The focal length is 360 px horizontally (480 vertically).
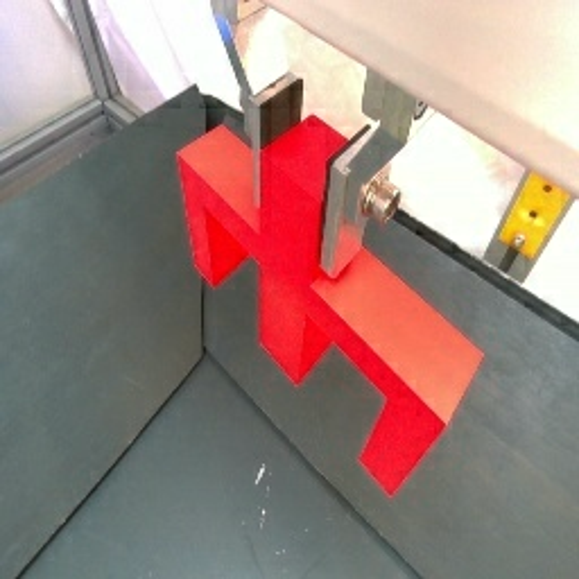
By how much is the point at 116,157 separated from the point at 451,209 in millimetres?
325

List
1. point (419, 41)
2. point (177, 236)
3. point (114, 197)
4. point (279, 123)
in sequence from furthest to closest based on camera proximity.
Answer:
point (177, 236) > point (114, 197) > point (279, 123) > point (419, 41)

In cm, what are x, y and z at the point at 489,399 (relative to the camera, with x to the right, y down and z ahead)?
(17.2, 6.7, 29.3)

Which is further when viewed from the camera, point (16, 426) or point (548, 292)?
point (16, 426)

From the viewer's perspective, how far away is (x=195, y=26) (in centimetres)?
47.7

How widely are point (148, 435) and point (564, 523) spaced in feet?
1.238

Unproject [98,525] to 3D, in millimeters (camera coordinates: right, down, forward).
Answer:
(-177, 168, 336)

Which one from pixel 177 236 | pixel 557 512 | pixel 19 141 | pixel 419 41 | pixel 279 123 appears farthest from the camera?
pixel 19 141

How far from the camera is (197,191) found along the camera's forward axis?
0.187m

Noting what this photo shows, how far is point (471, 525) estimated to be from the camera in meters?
0.297

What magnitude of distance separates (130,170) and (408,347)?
13.16 inches

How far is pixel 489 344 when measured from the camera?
29.5cm

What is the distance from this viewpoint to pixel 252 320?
396mm

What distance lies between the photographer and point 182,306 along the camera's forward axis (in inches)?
16.08

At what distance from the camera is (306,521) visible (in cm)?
34.2

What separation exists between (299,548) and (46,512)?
236 millimetres

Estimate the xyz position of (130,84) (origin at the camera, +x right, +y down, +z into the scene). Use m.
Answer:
(-0.292, -0.298, 0.673)

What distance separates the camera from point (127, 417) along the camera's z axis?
1.208ft

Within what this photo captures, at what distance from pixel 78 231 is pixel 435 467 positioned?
37.2cm

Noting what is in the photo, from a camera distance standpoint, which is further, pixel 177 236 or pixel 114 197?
pixel 177 236

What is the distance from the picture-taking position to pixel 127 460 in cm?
36.7

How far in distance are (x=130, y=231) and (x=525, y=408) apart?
387 millimetres

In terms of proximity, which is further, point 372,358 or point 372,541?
point 372,541
